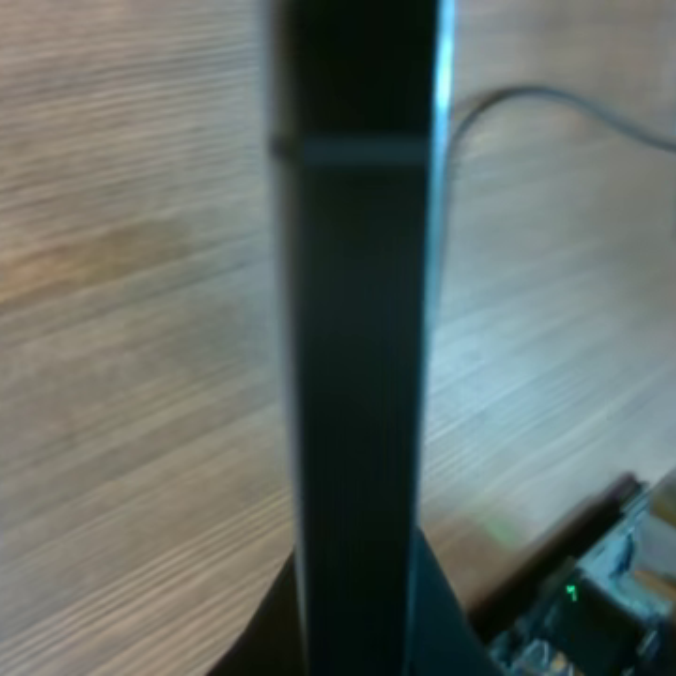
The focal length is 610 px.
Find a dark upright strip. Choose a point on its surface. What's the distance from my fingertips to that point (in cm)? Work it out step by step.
Where the fingertips would meet: pixel (359, 555), depth ≈ 9.5 cm
Dark upright strip: pixel (363, 338), depth ≈ 4.8 cm
Ahead = object depth - fingertip depth = 4.8 - 9.5 = -4.7 cm
Right of the fingertips ≈ 0.1 cm
Down from the fingertips ≈ -3.4 cm
Distance = √(ahead² + right² + down²) = √((-4.7)² + 0.1² + (-3.4)²) = 5.8 cm
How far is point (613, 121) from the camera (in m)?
0.341
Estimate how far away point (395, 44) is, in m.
0.040
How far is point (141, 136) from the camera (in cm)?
18.7
